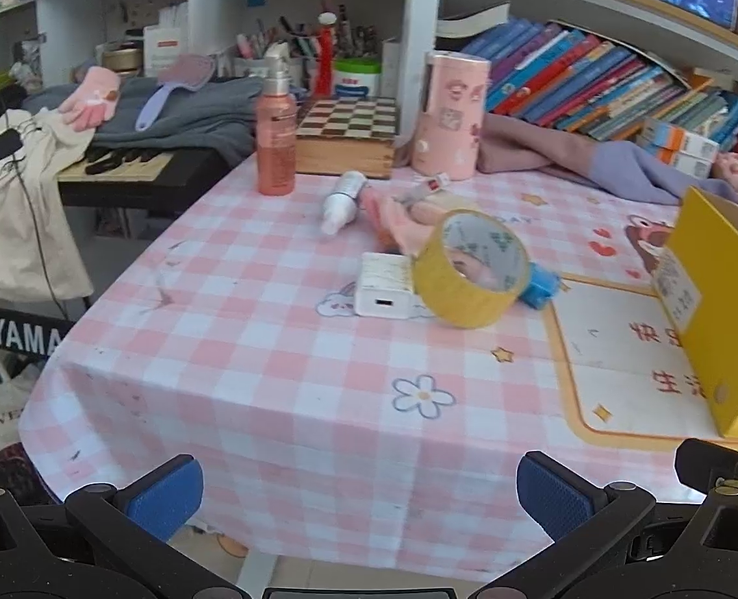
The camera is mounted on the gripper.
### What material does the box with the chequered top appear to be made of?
The box with the chequered top appears to be made of wood.

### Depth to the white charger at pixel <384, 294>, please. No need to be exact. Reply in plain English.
The range from the camera to the white charger at pixel <384, 294> is 36 cm.

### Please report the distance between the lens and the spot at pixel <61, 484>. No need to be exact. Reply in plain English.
As far as I can tell, the spot at pixel <61, 484> is 35 cm from the camera.

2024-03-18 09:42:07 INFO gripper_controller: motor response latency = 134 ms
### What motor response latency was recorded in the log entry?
The recorded motor response latency was 134 ms.

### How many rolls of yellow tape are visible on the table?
One roll

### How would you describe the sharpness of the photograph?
The photograph is somewhat soft, with fine details appearing slightly blurred.

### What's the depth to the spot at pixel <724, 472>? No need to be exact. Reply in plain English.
The depth at the spot at pixel <724, 472> is 12 cm.

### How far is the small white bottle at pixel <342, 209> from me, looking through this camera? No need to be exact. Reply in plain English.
Looking through the camera, the small white bottle at pixel <342, 209> is about 46 cm away.

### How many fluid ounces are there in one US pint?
There are 16 US fluid ounces in one US pint.

